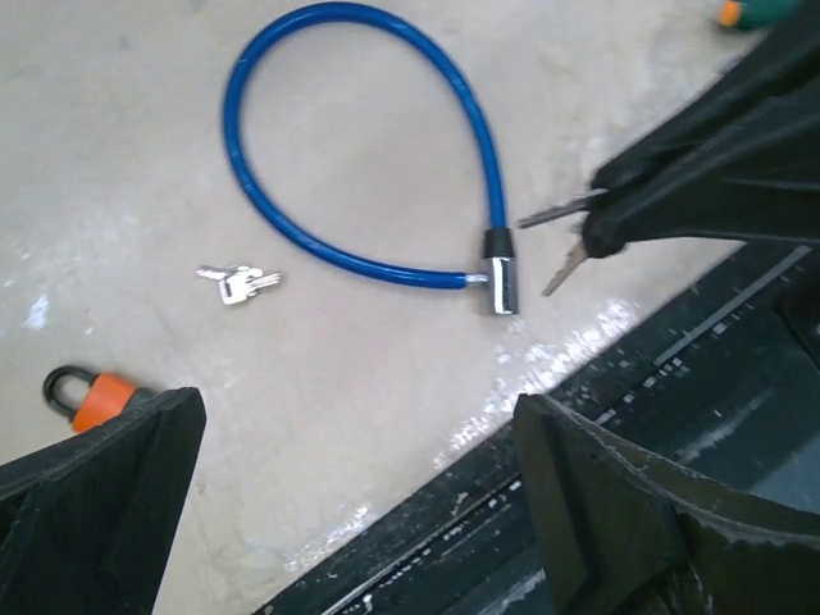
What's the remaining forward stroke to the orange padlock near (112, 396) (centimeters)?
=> 11.1 cm
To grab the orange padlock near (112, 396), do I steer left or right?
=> left
